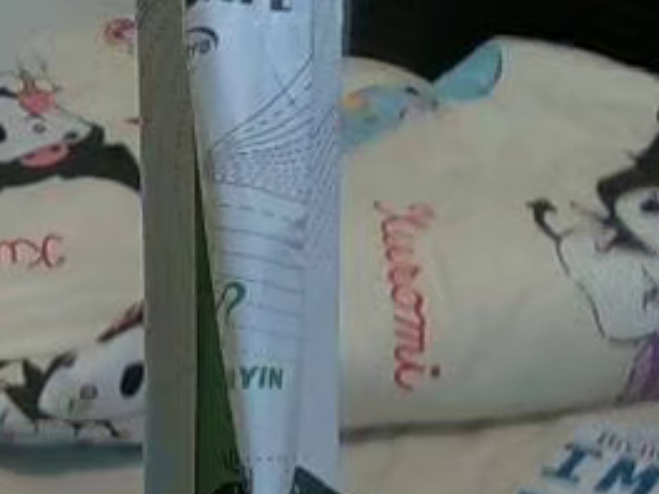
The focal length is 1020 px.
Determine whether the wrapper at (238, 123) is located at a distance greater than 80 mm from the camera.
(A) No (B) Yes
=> (B)
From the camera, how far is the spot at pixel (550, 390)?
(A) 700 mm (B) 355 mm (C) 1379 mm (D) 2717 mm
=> (A)
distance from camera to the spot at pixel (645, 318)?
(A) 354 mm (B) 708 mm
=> (B)
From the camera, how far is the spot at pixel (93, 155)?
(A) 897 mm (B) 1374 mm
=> (A)
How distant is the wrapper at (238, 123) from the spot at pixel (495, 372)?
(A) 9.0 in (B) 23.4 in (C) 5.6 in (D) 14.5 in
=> (B)
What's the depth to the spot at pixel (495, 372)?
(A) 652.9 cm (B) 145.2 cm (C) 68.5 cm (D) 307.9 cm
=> (C)
